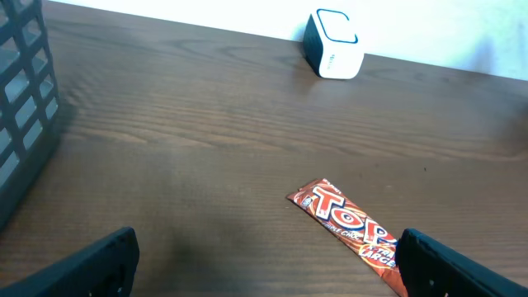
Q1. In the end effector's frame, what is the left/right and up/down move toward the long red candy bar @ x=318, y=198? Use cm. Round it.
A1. right 6 and down 10

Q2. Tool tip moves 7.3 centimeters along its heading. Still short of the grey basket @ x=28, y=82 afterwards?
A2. Yep.

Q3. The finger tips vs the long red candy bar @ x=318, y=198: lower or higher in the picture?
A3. Lower.

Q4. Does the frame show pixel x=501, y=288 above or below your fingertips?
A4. Below.

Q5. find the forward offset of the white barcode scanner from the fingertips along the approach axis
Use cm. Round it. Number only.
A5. 42

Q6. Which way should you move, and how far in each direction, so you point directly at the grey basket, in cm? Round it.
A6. left 17 and up 3

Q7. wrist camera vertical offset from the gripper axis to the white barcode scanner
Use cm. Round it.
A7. up 2

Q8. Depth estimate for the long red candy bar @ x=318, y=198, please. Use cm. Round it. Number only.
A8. 28

